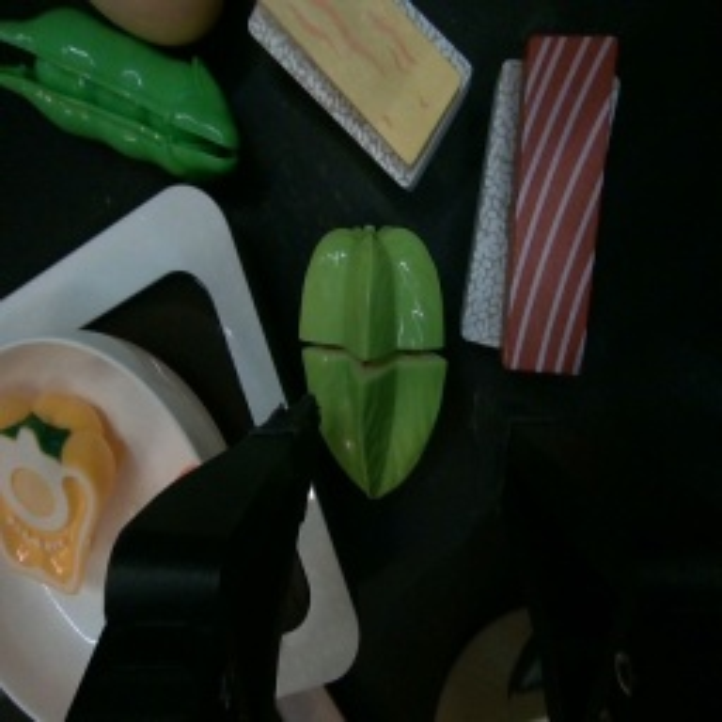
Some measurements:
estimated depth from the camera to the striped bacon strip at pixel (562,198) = 13.4 centimeters
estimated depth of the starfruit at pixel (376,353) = 14.1 centimeters
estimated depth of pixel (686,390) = 15.8 centimeters
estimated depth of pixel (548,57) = 13.0 centimeters
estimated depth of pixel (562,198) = 13.4 centimeters
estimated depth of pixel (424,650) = 18.8 centimeters
